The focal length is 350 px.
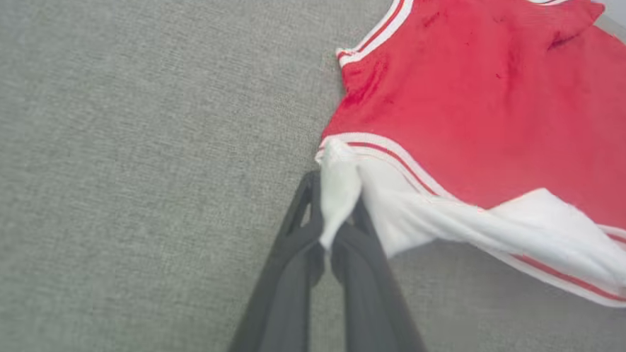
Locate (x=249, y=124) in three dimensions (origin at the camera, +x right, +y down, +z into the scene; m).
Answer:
(-0.034, -0.028, 0.188)

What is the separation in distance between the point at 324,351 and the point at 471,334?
0.272 ft

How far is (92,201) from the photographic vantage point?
0.160 meters

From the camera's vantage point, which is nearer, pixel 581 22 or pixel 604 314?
pixel 604 314

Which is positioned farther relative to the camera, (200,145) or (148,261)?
(200,145)

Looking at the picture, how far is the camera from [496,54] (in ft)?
0.840

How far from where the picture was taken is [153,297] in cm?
15.4

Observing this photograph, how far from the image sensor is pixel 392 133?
20.2 centimetres

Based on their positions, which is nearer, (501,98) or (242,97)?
(242,97)

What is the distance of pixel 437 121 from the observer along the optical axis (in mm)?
217

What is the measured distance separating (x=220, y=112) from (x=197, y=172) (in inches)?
1.38

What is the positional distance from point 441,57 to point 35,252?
0.843 feet

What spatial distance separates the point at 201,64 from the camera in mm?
194

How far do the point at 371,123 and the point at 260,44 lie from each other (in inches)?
3.26

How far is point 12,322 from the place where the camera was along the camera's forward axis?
14.1 cm

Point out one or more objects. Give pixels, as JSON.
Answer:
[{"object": "white sleeve", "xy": [468, 227]}]

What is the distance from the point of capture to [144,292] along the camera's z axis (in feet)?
0.504

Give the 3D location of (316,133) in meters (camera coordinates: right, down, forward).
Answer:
(0.002, -0.025, 0.196)
